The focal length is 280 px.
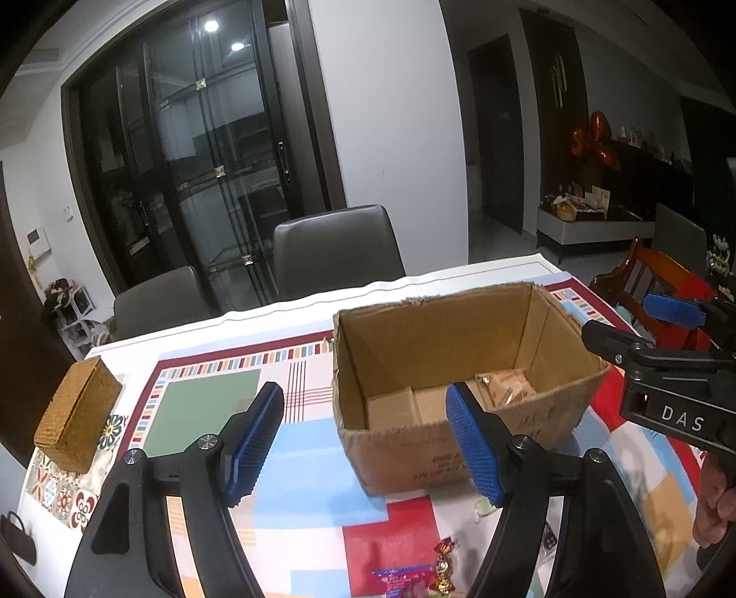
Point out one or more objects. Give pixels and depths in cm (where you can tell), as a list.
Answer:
- blue packet (400, 580)
- woven basket box (76, 410)
- red candy (444, 564)
- open cardboard box (396, 442): 18.3 cm

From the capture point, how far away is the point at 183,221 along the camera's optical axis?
126.0cm

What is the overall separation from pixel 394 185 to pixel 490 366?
3.531 ft

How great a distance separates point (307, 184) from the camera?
1.259 metres

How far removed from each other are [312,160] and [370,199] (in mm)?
341

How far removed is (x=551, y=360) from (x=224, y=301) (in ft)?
5.656

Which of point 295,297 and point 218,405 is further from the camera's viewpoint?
point 295,297

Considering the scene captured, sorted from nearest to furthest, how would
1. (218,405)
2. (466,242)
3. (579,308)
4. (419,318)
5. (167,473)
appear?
(167,473)
(419,318)
(218,405)
(579,308)
(466,242)

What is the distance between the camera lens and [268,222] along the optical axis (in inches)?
53.71

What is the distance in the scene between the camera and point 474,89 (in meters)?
2.372

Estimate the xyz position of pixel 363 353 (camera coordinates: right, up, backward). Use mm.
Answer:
(-1, -48, -327)

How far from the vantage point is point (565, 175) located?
185.5 centimetres

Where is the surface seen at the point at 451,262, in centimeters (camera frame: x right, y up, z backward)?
(47.1, 27.2, -146.6)

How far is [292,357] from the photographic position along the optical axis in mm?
481

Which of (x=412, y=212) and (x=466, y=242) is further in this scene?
(x=466, y=242)

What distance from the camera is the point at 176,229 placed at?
4.148 ft

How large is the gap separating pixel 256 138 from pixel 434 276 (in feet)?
3.658

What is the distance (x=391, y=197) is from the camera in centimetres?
123.9
